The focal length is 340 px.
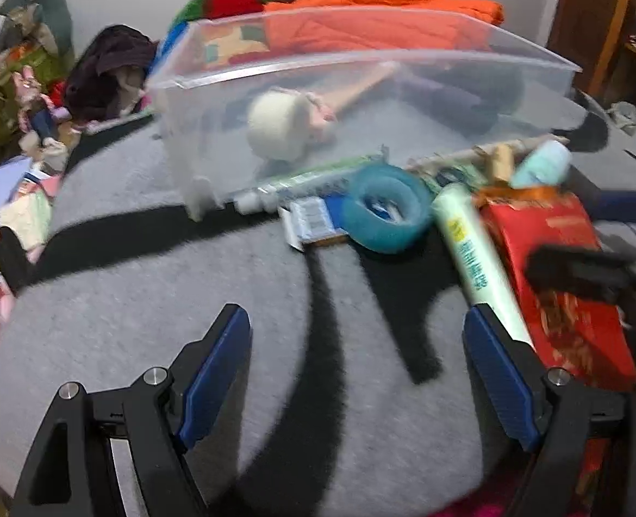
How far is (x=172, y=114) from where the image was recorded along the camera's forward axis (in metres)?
0.127

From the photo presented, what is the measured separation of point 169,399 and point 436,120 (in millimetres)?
176

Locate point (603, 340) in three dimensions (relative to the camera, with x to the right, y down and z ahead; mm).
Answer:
(116, 39, 98)

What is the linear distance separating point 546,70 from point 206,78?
193 millimetres

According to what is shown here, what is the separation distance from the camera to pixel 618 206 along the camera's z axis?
0.121 metres

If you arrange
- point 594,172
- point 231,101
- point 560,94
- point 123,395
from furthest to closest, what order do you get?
point 594,172 → point 560,94 → point 231,101 → point 123,395

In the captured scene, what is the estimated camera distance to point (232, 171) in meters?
0.163

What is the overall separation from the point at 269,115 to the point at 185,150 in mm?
44

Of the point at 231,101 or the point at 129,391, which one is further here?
the point at 231,101

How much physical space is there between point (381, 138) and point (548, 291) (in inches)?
4.43

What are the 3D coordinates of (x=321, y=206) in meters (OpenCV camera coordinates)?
(0.002, -0.025, 0.162)

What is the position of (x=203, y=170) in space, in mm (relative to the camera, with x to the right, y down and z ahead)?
(-58, -42, 156)

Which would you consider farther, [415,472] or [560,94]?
[560,94]

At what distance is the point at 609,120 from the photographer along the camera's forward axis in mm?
241

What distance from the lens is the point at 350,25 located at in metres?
0.240

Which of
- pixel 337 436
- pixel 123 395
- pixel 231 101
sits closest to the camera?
pixel 123 395

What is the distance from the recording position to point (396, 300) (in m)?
0.134

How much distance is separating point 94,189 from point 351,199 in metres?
0.183

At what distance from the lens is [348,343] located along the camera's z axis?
12.4 centimetres

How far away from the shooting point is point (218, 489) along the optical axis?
9.0 centimetres

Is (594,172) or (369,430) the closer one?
(369,430)

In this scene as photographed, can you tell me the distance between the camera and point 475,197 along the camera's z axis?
0.145 meters

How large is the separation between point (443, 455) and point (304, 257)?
0.101m
